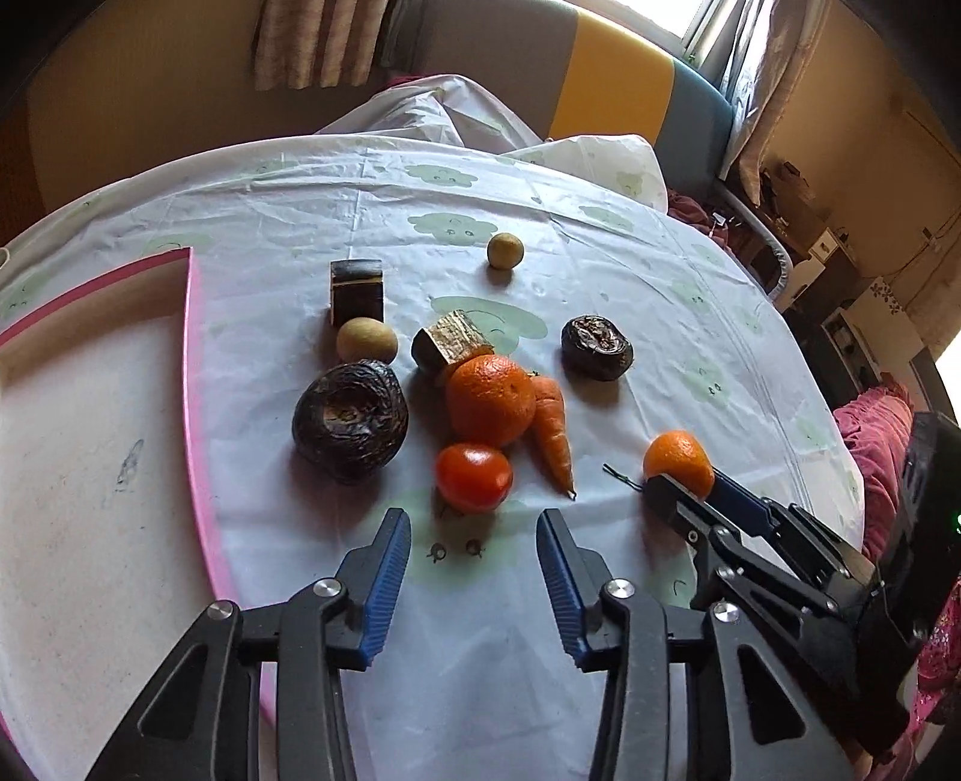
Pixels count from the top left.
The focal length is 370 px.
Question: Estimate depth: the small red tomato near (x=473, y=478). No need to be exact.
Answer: Roughly 14 centimetres.

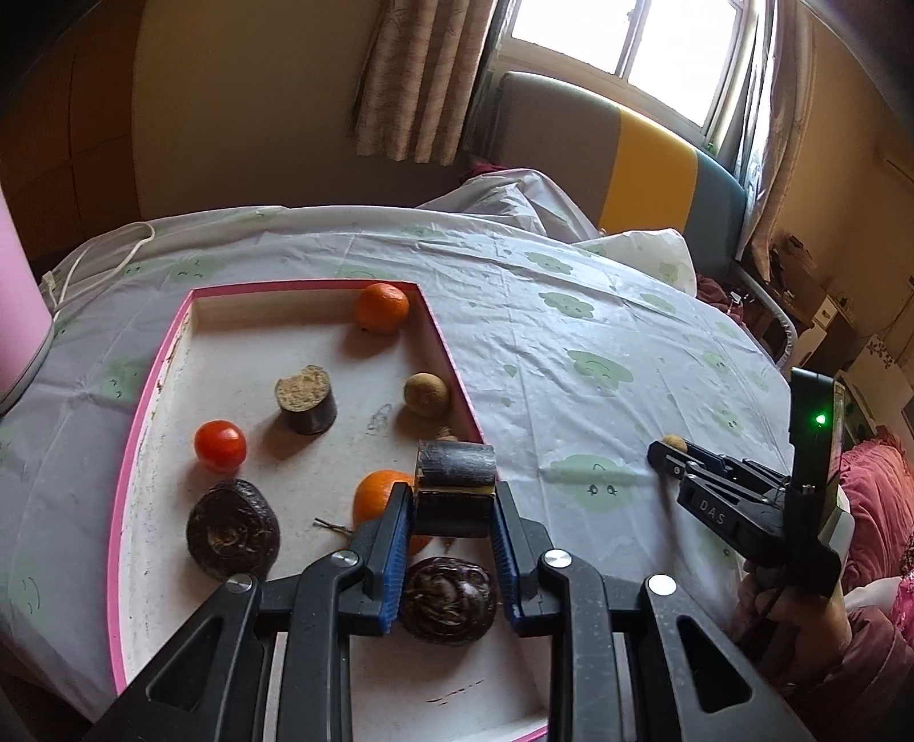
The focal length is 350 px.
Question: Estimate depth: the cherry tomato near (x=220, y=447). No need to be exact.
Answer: Roughly 15 centimetres.

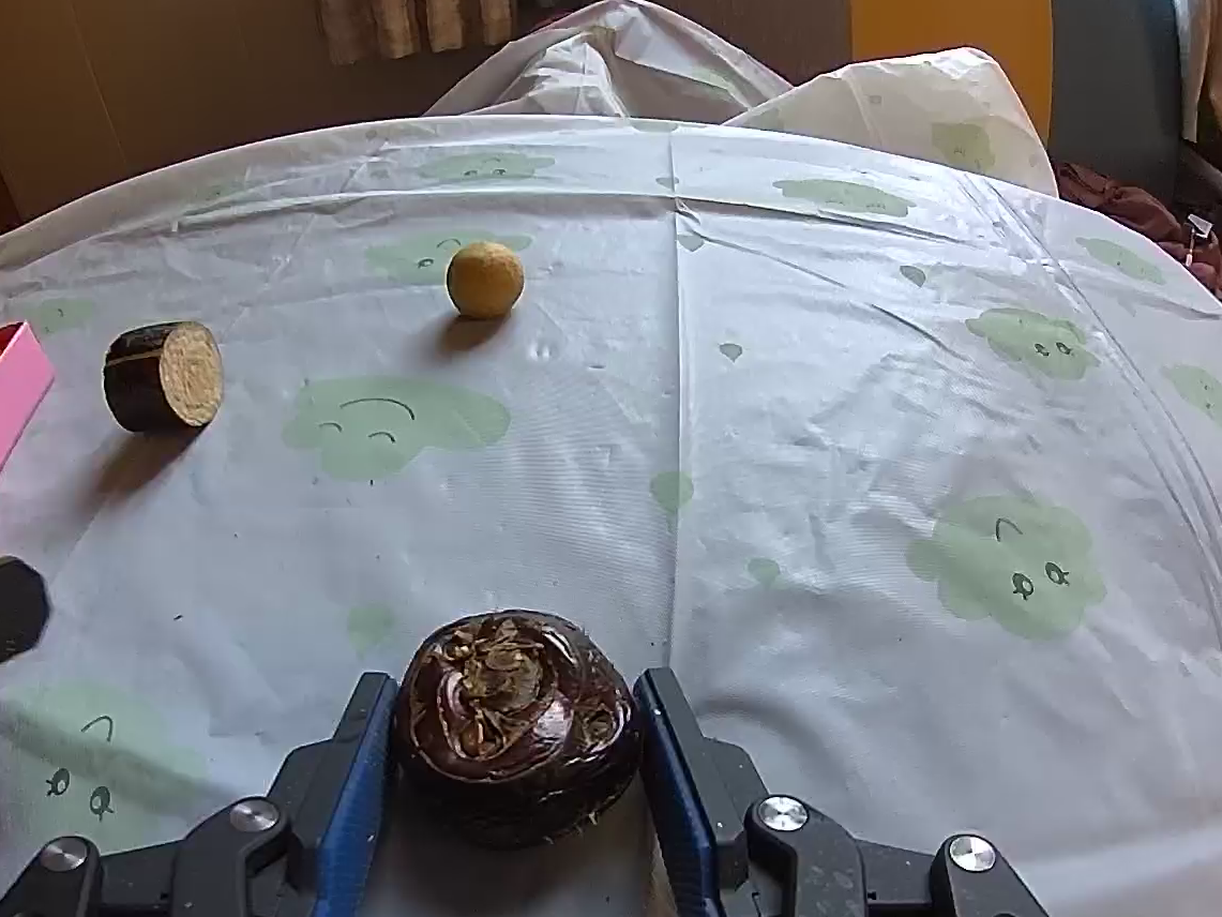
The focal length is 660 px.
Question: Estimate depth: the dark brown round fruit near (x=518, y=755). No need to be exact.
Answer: Roughly 10 centimetres.

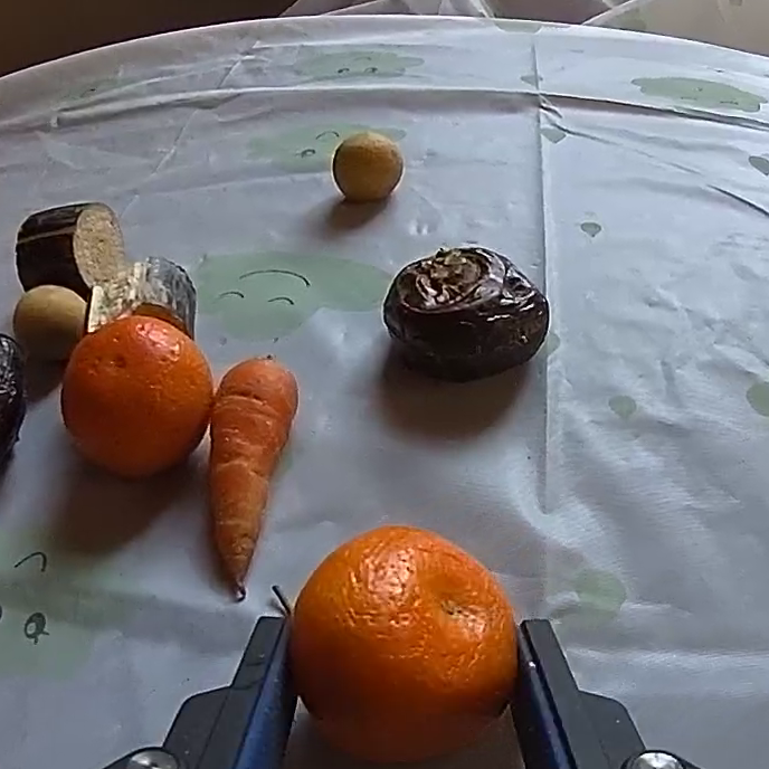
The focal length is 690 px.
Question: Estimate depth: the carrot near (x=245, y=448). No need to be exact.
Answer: Roughly 16 centimetres.

